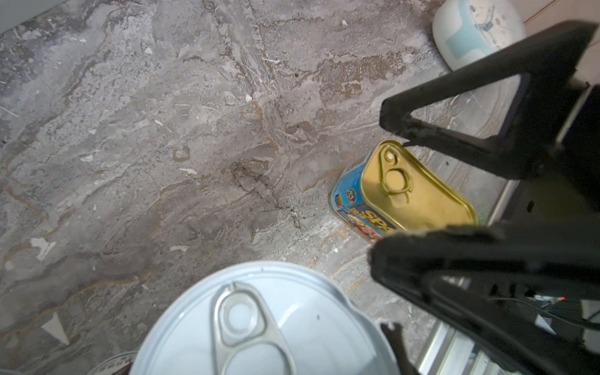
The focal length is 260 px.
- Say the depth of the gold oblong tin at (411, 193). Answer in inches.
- About 8.0 in
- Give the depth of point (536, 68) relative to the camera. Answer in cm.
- About 12.8 cm
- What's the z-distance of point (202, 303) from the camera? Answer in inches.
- About 2.7 in
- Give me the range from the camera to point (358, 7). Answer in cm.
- About 30.4 cm
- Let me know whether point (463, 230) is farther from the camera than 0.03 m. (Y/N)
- Y
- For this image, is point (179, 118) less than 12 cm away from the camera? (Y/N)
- N
